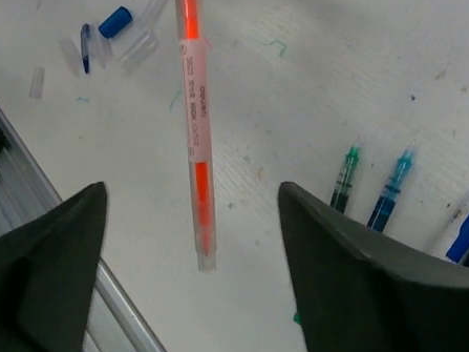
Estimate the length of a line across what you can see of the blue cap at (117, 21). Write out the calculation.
True span ≈ 3.3 cm
Endpoints: (103, 36), (128, 10)
Span in pixels = sqrt((128 - 103)^2 + (36 - 10)^2) = 36 px
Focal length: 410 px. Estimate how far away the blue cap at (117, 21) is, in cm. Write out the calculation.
Distance = focal length * true span / span in pixels = 410 * 3.3 / 36 = 37.6 cm
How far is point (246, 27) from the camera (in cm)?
32.1
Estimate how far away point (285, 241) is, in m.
0.136
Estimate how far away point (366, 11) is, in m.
0.277
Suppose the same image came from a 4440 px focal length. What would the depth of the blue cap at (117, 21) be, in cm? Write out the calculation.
Distance = focal length * true span / span in pixels = 4440 * 3.3 / 36 = 407.0 cm
